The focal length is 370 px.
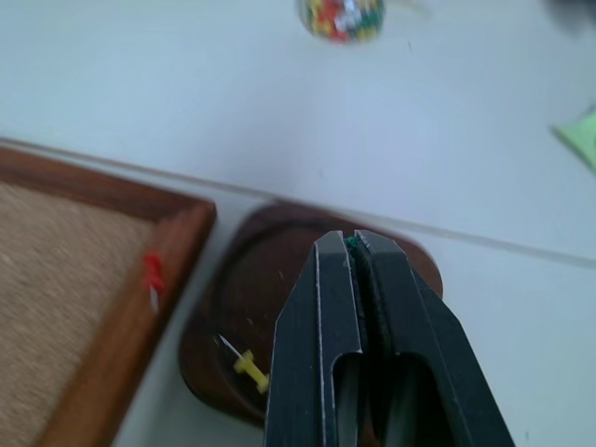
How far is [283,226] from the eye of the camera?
0.168m

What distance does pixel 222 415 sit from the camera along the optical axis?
13.4 cm

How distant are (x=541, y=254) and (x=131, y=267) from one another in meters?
0.197

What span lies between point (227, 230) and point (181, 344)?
56mm

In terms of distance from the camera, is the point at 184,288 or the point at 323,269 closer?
the point at 323,269

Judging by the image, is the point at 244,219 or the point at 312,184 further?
the point at 312,184

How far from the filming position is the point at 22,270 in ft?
0.489

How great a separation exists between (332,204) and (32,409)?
147 millimetres

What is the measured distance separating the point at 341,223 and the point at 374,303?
0.356ft

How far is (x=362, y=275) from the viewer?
2.95 inches

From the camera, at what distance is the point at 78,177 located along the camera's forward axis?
0.570 feet

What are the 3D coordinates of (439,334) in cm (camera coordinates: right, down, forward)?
(2.4, 1.9, 6.1)

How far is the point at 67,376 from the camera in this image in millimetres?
129

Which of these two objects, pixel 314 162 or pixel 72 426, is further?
pixel 314 162

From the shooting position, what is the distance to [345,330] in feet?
0.200

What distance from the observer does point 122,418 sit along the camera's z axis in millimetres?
126

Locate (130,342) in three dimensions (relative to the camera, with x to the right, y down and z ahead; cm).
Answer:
(-5.9, 4.4, 13.3)
